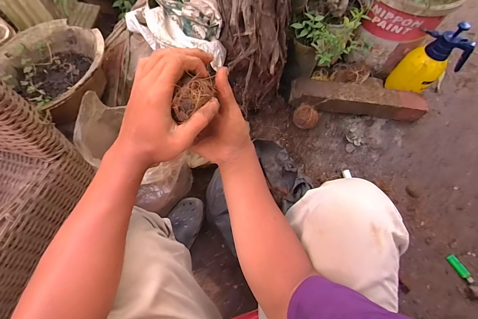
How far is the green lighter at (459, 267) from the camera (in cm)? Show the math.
Edges: (448, 255), (472, 282)
True size ≈ 10.8 cm
Apparent size = √((472 − 448)² + (282 − 255)²) = 36 px
Focal length ≈ 270 px
Distance = focal length × true size / apparent size = 270 × 10.8 / 36 = 81.0 cm
